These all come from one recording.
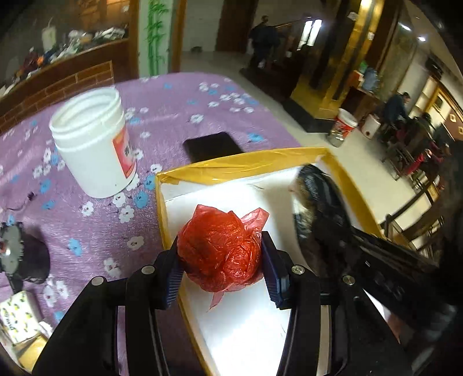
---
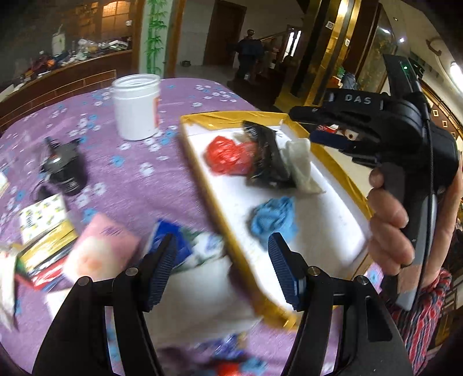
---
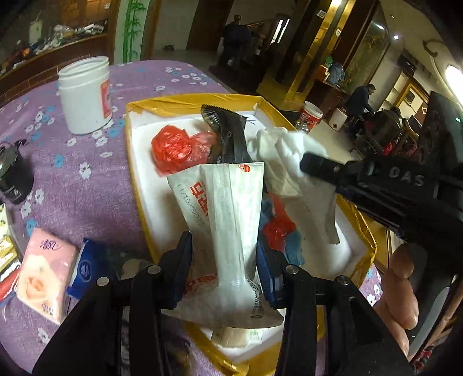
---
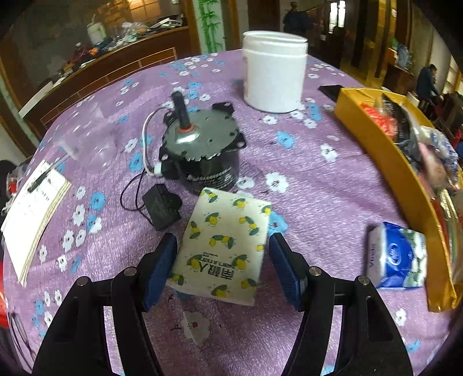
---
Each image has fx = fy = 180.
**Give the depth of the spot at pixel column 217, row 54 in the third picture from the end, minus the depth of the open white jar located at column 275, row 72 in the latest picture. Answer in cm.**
354.3

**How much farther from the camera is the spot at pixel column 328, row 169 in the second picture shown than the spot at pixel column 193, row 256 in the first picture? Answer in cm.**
19.1

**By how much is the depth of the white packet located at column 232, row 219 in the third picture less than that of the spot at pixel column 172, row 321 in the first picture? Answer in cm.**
2.4

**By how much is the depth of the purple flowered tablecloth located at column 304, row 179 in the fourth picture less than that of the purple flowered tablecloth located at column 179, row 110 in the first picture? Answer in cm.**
16.0

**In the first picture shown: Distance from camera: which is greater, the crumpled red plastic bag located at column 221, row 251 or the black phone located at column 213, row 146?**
black phone

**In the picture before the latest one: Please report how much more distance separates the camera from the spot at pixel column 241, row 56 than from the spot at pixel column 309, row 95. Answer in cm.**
47.7

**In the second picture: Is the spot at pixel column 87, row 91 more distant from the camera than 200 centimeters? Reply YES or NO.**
NO

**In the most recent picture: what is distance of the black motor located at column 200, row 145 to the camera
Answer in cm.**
11.7

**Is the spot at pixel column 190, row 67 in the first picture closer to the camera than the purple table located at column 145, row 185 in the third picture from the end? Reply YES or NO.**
NO

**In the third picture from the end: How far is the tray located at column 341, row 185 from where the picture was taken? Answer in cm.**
25.7

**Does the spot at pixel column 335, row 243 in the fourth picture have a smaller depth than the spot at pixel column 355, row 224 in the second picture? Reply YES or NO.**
YES

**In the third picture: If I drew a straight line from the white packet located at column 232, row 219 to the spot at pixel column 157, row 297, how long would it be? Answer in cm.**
5.7

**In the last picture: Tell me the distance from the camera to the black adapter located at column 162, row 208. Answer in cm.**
13.0

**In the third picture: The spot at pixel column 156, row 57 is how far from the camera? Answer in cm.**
264.0

